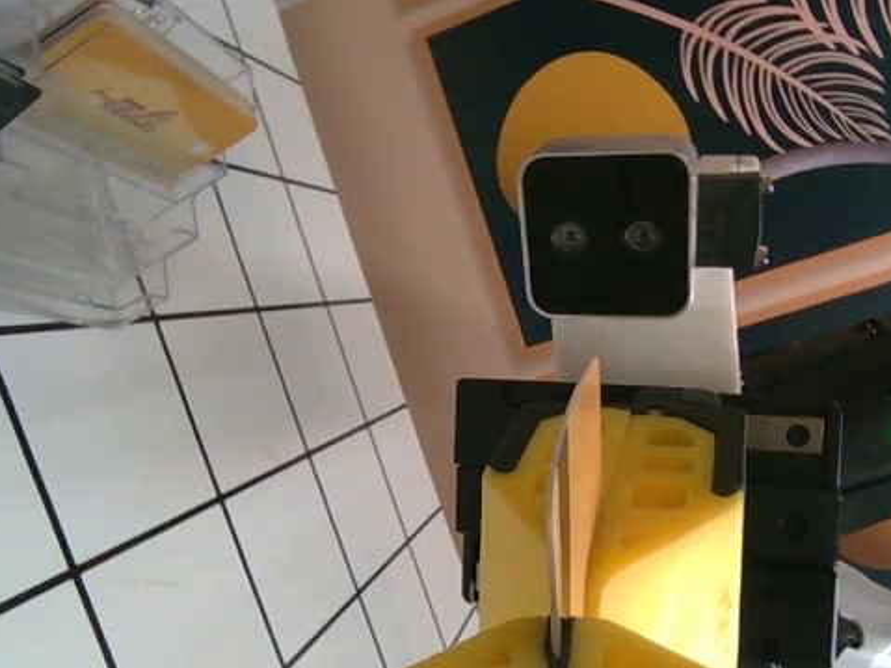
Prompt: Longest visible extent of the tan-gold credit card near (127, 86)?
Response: It comes to about 9 centimeters.

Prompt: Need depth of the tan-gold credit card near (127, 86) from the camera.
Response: It's roughly 28 centimeters from the lens.

